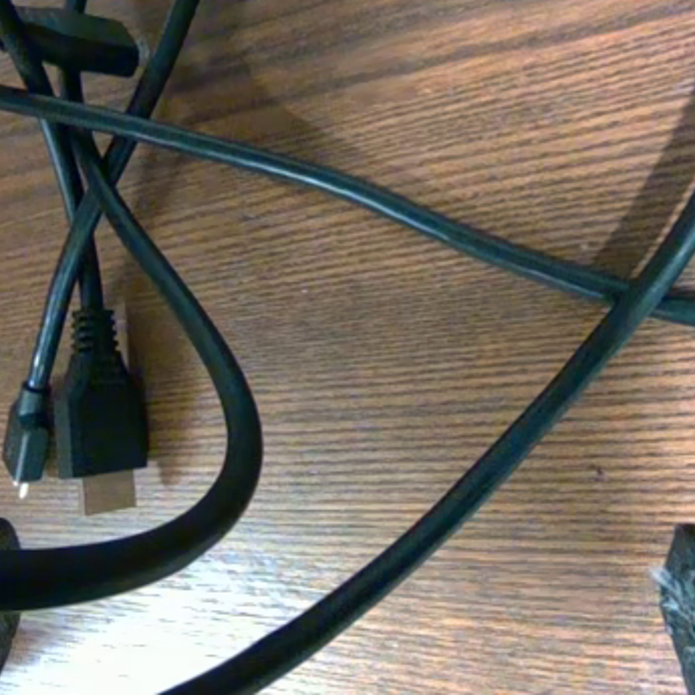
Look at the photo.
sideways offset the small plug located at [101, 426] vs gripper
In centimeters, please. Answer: I'd say 6.2 centimeters left.
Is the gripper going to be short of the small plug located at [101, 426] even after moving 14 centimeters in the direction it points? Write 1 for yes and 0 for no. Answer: 0
